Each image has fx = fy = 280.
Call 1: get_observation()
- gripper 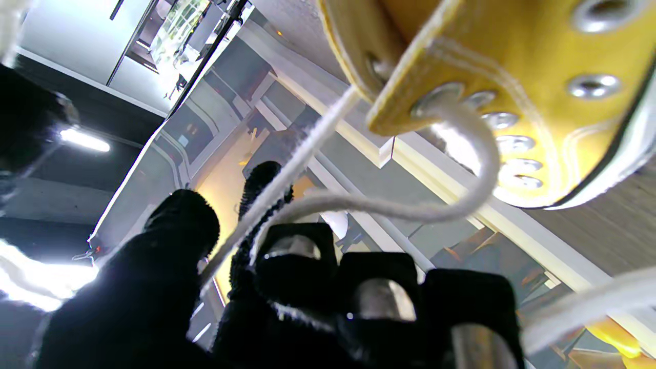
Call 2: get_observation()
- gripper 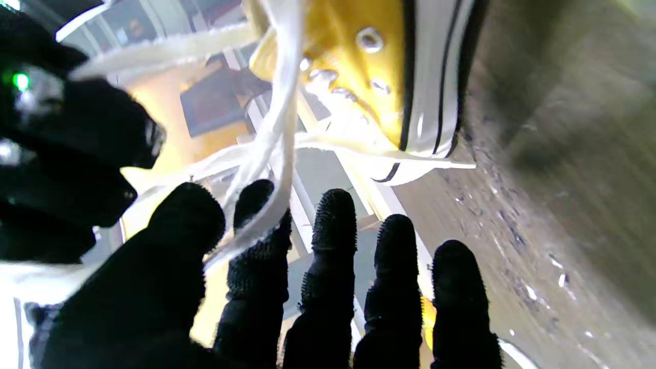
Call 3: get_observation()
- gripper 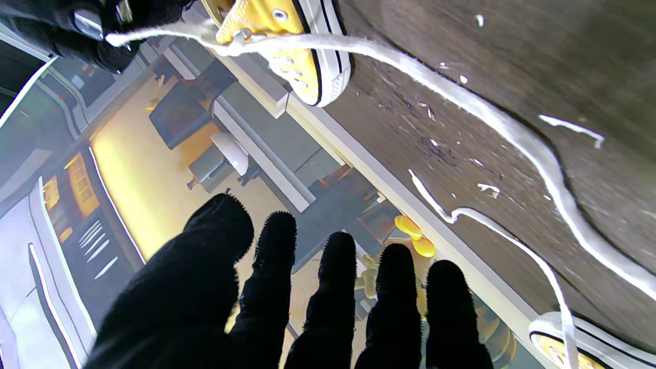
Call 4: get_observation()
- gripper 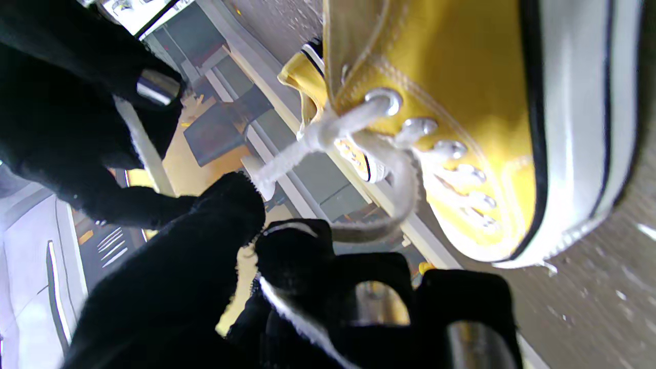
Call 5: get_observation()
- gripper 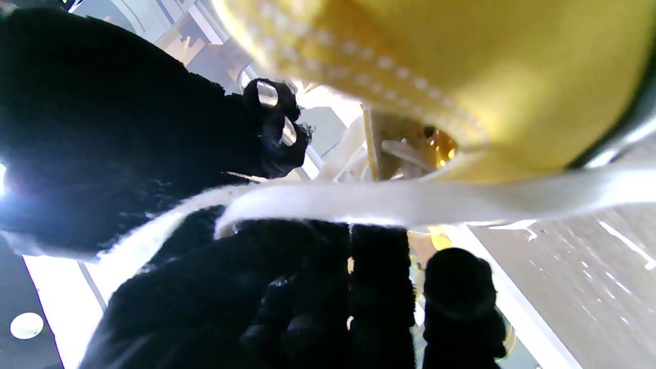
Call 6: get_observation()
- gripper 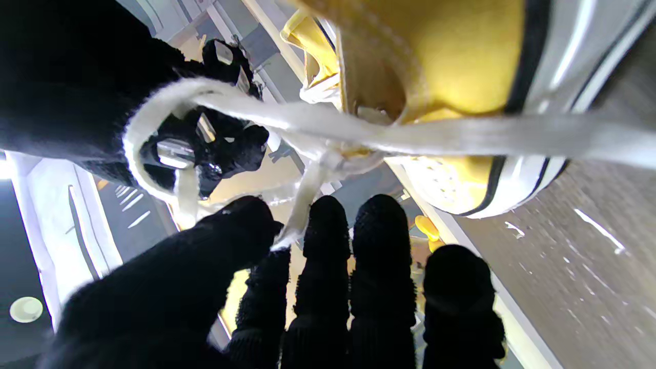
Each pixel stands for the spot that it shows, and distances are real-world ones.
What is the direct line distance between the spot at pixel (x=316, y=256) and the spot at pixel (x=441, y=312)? 0.043 m
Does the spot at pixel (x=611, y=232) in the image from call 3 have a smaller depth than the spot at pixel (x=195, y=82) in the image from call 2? Yes
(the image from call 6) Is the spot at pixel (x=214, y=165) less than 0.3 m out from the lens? Yes
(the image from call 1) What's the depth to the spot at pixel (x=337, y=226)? 0.508 m
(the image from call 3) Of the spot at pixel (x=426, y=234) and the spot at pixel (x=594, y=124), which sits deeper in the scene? The spot at pixel (x=426, y=234)
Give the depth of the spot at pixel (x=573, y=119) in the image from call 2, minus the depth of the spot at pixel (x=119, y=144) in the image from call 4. -0.061 m
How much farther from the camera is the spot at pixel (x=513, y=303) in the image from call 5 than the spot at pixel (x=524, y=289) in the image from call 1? 0.076 m
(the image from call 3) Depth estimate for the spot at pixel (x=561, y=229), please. 0.171 m
